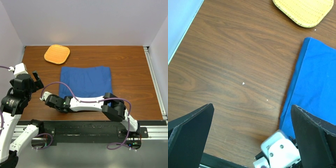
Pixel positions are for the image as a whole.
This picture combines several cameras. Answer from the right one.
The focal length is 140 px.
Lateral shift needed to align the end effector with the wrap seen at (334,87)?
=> Right 22.8 cm
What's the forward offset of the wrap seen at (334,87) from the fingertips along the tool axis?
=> Approx. 17.5 cm
